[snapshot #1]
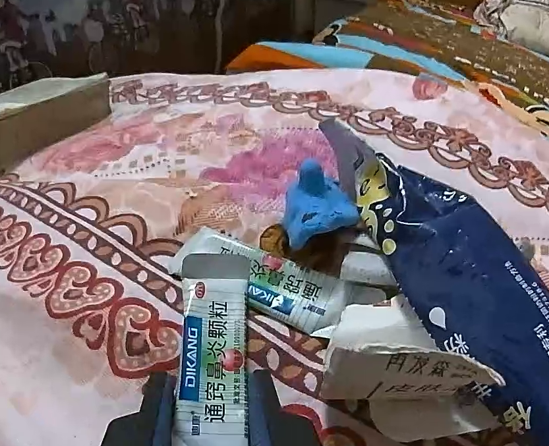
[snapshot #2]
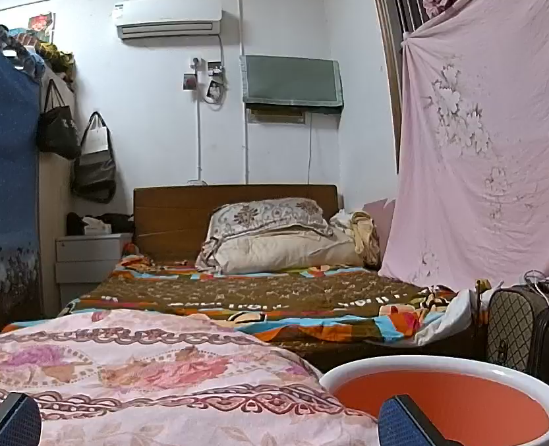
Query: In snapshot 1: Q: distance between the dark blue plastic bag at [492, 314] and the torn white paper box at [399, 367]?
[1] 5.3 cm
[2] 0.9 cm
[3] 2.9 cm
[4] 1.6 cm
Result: 3
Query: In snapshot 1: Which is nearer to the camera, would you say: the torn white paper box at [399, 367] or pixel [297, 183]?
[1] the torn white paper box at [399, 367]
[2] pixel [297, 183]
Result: 1
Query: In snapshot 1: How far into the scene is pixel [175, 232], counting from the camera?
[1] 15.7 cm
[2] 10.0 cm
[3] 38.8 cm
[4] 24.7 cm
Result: 1
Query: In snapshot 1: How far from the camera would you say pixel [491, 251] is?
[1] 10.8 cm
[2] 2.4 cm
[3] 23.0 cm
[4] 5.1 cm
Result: 1
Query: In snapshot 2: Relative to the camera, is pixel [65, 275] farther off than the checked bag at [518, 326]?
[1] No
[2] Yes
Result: 2
